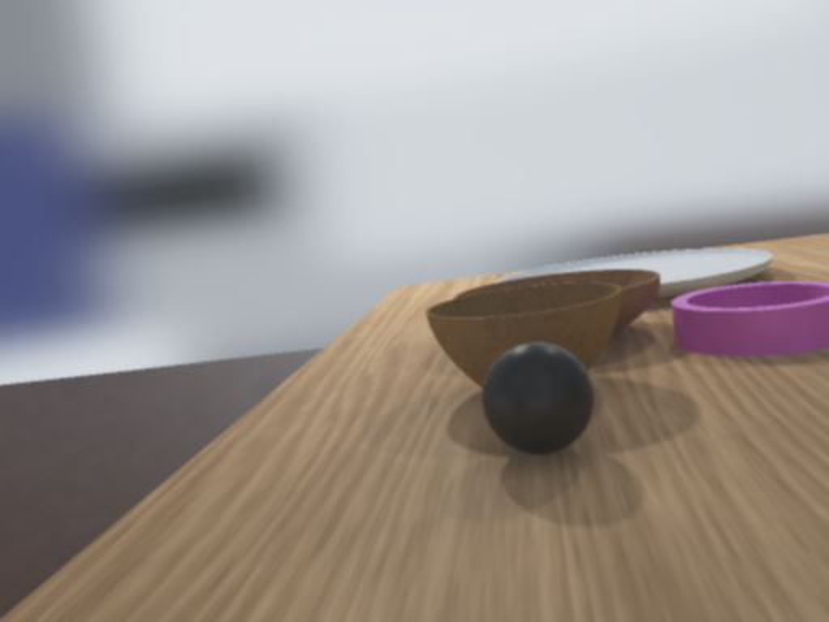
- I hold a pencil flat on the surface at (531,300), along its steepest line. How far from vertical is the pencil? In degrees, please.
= 15
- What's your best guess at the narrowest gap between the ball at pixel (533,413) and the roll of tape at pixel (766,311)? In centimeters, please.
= 13.8
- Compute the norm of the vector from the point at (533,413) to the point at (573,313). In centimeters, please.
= 8.6
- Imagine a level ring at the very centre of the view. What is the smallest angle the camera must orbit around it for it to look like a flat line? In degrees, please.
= 8
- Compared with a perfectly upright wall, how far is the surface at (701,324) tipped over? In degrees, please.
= 0
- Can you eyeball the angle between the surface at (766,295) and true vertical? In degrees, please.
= 0
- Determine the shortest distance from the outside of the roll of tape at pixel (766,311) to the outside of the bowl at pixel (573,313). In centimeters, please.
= 5.1
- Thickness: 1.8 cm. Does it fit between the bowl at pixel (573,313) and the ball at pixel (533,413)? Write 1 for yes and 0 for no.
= 1
